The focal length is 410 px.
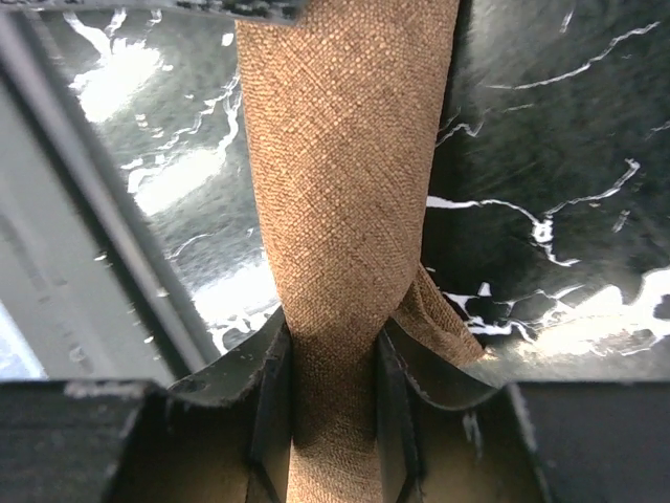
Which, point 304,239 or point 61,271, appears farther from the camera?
point 61,271

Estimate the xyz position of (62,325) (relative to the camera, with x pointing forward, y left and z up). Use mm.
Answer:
(241, 165, -41)

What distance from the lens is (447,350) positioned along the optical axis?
5.26 inches

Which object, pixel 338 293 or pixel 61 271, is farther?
pixel 61 271

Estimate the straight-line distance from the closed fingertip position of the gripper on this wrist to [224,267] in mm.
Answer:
56

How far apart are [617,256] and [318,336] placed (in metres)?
0.086

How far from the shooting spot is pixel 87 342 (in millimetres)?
237

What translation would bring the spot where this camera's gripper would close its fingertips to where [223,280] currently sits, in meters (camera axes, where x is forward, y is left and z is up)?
(0.030, 0.049, 0.009)

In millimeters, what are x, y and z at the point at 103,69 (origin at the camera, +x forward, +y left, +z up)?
(167, 97, 77)

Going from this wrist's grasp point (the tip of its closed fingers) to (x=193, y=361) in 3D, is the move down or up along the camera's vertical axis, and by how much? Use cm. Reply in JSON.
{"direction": "down", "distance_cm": 3.6}

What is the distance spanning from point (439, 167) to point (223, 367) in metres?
0.084

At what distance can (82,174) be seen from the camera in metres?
0.196

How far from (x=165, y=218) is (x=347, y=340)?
4.48 inches

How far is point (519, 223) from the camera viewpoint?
0.397 feet

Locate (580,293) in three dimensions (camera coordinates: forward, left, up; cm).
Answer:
(12.1, -7.2, -1.1)

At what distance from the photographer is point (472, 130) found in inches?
4.63

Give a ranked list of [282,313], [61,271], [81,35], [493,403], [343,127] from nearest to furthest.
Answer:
[493,403], [343,127], [282,313], [81,35], [61,271]

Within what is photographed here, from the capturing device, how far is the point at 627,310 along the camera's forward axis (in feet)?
0.384

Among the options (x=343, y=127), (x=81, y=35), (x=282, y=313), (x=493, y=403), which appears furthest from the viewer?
(x=81, y=35)

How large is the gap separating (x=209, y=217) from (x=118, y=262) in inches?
2.95

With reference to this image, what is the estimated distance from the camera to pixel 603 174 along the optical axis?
0.354ft

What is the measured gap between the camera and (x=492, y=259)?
5.04 inches

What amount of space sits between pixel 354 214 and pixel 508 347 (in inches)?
2.97

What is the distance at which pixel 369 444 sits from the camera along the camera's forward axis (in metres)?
0.116

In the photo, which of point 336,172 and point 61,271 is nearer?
point 336,172

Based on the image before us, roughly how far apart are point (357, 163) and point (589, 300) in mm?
81

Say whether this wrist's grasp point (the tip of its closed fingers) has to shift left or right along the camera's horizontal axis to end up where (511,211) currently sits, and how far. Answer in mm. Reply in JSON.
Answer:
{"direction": "right", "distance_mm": 53}
